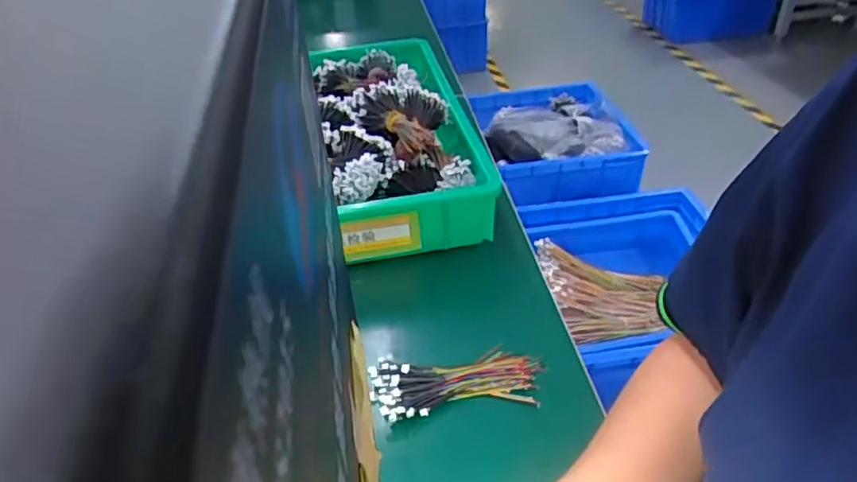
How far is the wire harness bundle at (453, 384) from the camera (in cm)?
47.1
